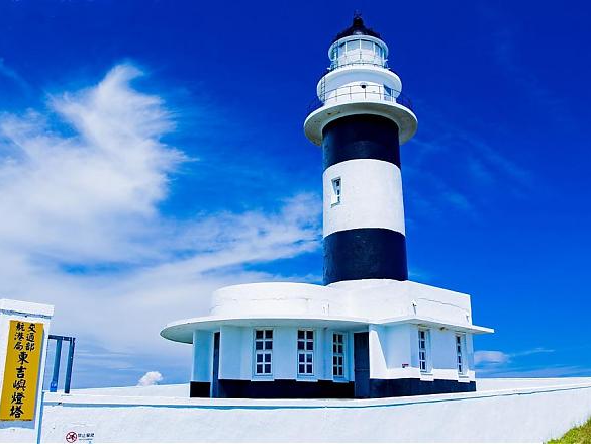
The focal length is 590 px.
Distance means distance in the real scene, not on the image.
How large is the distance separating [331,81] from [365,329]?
7.81 meters

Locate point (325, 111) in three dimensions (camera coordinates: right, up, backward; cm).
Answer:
(88, 317, -1699)

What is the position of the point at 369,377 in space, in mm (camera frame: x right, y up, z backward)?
(1736, -3658, -13865)

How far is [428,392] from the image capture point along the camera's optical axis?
1407cm

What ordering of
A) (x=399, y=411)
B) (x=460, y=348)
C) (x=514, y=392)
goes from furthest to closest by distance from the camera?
(x=460, y=348), (x=514, y=392), (x=399, y=411)

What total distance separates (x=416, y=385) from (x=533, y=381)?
7.32m

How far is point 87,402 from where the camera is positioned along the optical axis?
27.6 feet

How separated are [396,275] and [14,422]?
10500mm

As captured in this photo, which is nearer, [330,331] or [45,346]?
[45,346]

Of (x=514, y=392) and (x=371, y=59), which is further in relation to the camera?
(x=371, y=59)

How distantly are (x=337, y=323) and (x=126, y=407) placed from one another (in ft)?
18.9

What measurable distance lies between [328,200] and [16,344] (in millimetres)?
10770

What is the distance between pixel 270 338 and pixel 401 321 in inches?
118

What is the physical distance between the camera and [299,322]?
1309 cm

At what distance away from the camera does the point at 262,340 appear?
1344 centimetres

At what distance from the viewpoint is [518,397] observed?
1323cm

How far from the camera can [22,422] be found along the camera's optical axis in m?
7.31

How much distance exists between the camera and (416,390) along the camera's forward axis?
44.5ft

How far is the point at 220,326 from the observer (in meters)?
13.5

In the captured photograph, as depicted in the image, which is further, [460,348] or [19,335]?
[460,348]

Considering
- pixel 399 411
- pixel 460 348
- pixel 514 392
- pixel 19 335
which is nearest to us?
pixel 19 335

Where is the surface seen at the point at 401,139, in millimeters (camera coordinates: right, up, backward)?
(3401, 2654, -18886)

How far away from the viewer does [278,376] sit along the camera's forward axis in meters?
13.2
